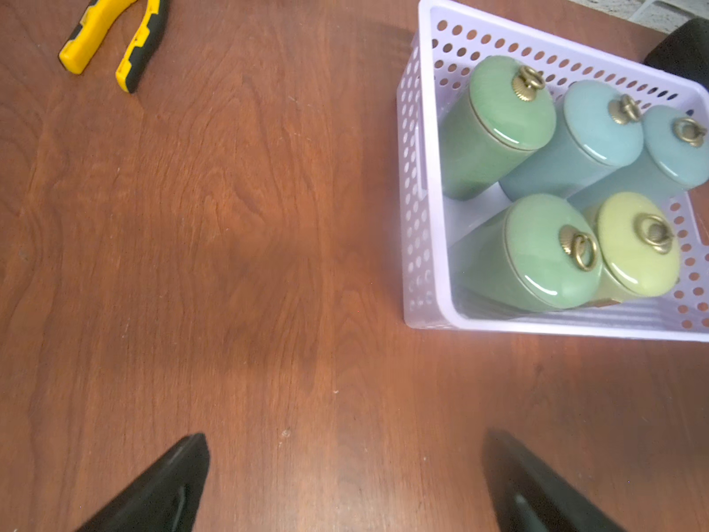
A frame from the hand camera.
1. depth of the spot at column 349, row 288
In m, please.
approximately 0.253 m
2. is the camera less than 0.3 m away from the spot at column 513, row 134
yes
3. Taking depth into account, what's the distance between the spot at column 108, row 35 and the spot at column 192, row 211, in m?
approximately 0.167 m
4. Give me the depth of the spot at column 311, row 324. In m, please.
approximately 0.237 m
5. Say which is more distant from the camera: the spot at column 155, row 299 or the spot at column 108, row 35.
the spot at column 108, row 35
6. I want to know how far the spot at column 395, row 368 is from the camera. In m, please.
approximately 0.246 m
7. depth from camera for the spot at column 192, row 211
In m, please.
approximately 0.235 m
8. In three-dimensional space, how far apart are the spot at column 155, row 299 and the spot at column 349, row 288, in m?
approximately 0.146 m
